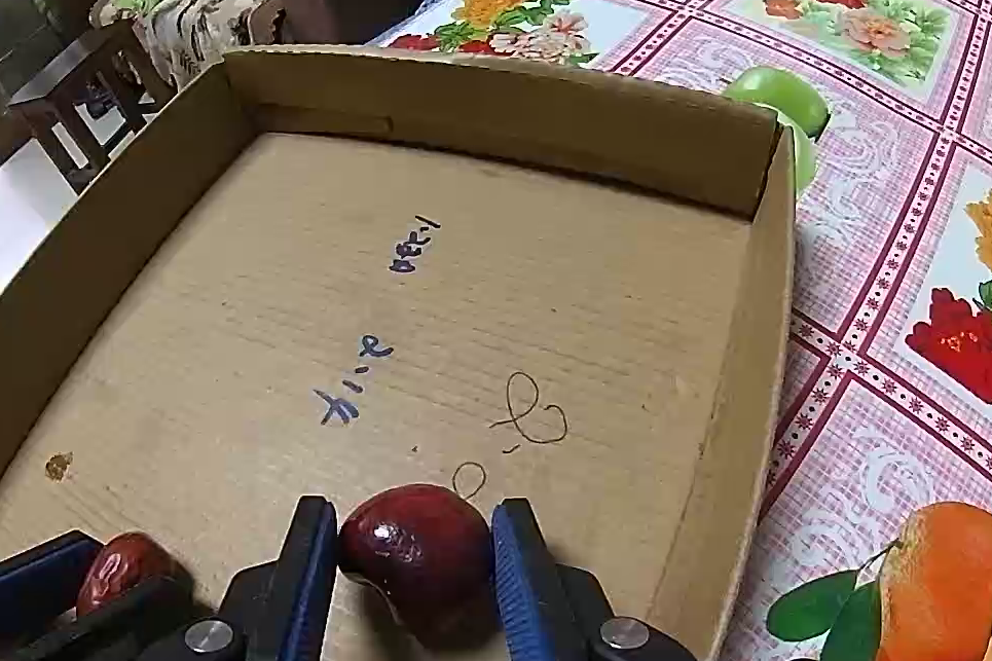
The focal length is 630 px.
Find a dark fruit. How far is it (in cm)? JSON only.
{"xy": [416, 543], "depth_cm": 11.0}
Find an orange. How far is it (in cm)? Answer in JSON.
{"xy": [924, 589], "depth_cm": 10.0}
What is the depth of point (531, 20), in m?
0.25
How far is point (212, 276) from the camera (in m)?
0.20
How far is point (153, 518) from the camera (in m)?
0.15
